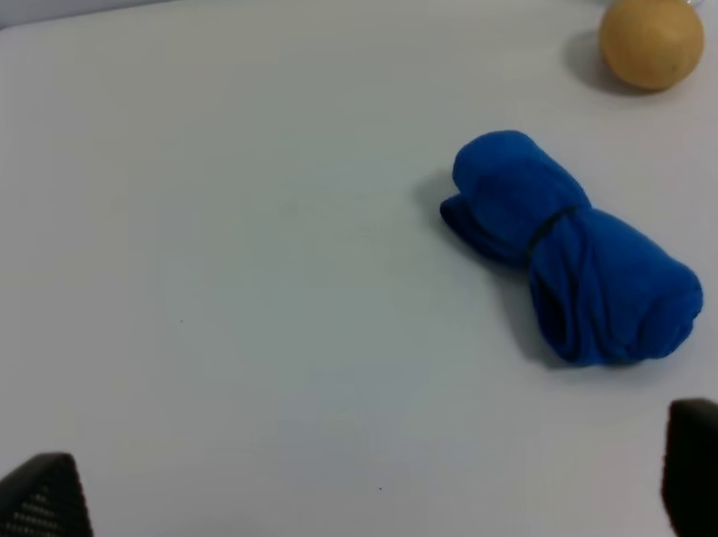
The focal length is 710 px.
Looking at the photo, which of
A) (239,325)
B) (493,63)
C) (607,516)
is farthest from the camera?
(493,63)

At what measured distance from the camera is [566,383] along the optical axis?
401 mm

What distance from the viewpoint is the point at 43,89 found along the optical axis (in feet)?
2.033

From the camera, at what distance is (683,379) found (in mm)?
393

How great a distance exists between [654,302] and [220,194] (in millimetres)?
302

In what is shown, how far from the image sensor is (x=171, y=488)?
1.280 feet

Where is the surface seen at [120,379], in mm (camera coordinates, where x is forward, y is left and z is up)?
(436, 146, -68)

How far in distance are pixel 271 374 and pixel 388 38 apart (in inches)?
12.80

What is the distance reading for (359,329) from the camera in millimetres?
437

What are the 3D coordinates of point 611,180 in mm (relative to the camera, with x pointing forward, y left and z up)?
(482, -169, 59)

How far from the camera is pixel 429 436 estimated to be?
0.390 meters

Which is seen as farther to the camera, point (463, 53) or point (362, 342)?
point (463, 53)

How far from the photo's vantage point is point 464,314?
1.430ft

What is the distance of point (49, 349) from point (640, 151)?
414mm

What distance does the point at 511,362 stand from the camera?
0.413 metres

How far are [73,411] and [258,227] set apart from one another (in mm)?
167

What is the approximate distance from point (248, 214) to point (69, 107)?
214 millimetres

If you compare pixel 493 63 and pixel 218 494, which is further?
pixel 493 63

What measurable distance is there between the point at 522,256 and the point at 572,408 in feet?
0.308

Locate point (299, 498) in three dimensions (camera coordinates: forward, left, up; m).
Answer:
(0.379, 0.032, -0.122)

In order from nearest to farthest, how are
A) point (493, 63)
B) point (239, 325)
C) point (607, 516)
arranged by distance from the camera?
point (607, 516)
point (239, 325)
point (493, 63)

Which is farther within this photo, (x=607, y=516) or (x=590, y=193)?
(x=590, y=193)

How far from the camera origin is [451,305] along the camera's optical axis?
1.444ft
